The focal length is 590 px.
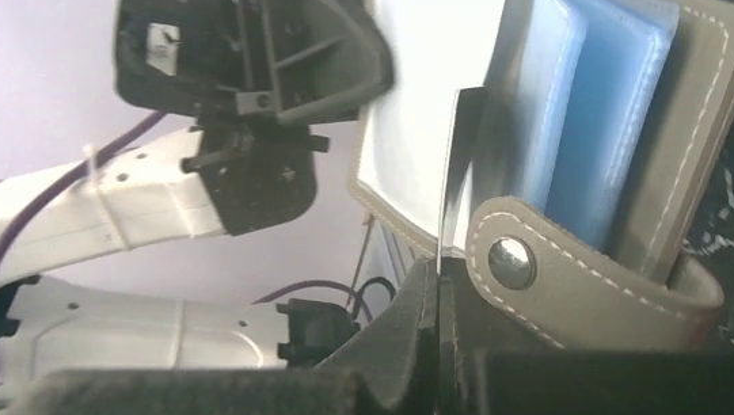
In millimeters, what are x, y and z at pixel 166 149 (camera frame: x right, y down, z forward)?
(-123, -36, 384)

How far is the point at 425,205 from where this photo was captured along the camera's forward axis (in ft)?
0.631

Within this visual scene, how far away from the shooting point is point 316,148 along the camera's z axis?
0.360 metres

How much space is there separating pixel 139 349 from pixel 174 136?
0.540 ft

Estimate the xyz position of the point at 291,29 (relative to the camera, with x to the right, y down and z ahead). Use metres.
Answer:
(-0.031, -0.074, 0.249)

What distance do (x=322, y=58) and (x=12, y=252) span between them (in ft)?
0.870

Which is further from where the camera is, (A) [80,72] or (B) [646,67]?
(A) [80,72]

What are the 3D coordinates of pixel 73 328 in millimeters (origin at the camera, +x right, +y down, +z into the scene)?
(-202, 84, 442)

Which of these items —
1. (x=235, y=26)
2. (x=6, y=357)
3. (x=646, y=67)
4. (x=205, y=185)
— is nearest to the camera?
(x=646, y=67)

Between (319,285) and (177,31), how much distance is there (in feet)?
1.966

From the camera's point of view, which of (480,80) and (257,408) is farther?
(480,80)

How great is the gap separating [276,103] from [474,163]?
0.122 m

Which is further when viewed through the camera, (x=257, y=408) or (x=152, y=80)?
(x=152, y=80)

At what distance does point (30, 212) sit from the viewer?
1.236ft

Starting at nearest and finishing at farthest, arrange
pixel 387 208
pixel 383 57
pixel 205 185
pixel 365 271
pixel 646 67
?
1. pixel 646 67
2. pixel 383 57
3. pixel 387 208
4. pixel 205 185
5. pixel 365 271

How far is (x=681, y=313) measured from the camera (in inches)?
4.17

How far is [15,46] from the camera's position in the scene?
0.658 meters

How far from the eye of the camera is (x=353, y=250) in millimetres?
871

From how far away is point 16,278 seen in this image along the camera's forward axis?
15.92 inches

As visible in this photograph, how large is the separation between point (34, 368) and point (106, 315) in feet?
0.174

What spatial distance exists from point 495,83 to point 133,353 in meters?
0.383

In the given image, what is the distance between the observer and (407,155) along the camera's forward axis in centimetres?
19.6

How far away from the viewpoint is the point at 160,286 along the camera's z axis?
844mm
